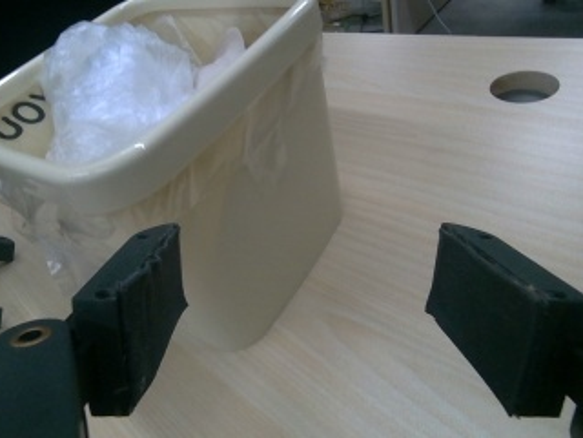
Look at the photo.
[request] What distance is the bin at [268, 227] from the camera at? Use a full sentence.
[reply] Measured from the camera, the bin at [268, 227] is 21cm away.
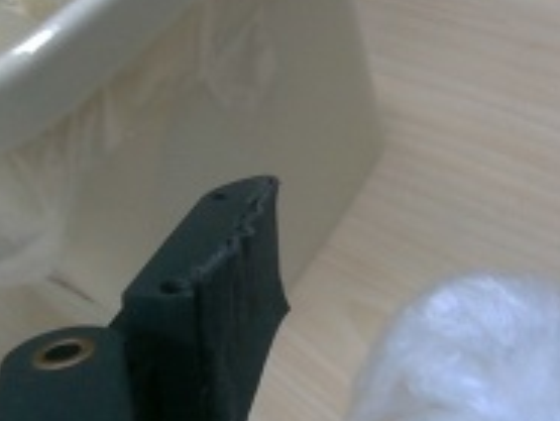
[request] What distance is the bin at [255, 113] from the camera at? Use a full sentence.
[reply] Measured from the camera, the bin at [255, 113] is 21cm away.
